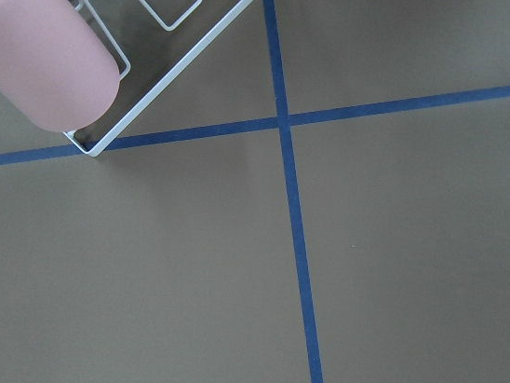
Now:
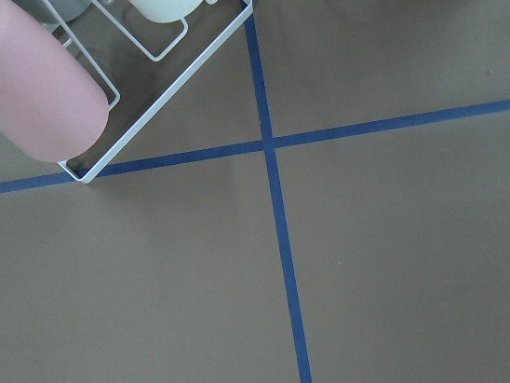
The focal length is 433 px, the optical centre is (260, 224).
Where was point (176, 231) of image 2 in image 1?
[185, 209]
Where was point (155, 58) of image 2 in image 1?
[169, 27]
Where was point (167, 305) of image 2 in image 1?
[174, 284]
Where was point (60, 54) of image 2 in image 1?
[71, 17]
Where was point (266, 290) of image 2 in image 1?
[277, 272]
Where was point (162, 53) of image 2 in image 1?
[176, 22]
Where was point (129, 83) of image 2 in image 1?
[141, 53]
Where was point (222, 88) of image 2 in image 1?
[237, 62]
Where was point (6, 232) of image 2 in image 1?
[11, 204]
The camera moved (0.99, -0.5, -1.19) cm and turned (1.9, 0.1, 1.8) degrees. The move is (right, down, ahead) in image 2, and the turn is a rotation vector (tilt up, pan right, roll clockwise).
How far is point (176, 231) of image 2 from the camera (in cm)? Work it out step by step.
Match in image 1: (185, 209)
Lens distortion: small
Without the rotation = (185, 209) rotated by (-1.9, -0.1, -1.8) degrees = (184, 226)
Disparity in x = 184 - 176 = 8 px, too small to triangulate
Depth by eye: about 38.9 cm
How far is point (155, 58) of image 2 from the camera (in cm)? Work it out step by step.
Match in image 1: (169, 27)
Lens distortion: small
Without the rotation = (169, 27) rotated by (-1.9, -0.1, -1.8) degrees = (164, 47)
Disparity in y = 47 - 58 = -11 px
Pixels from centre = 47 - 224 = -177 px
Depth = (focal length * move down - pixels from centre * move ahead) / disparity = (433 * (-0.5) - (-177) * (-1.19)) / (-11) = (-216.5 - 210.63) / (-11) = -427.13 / (-11) = 38.8 cm
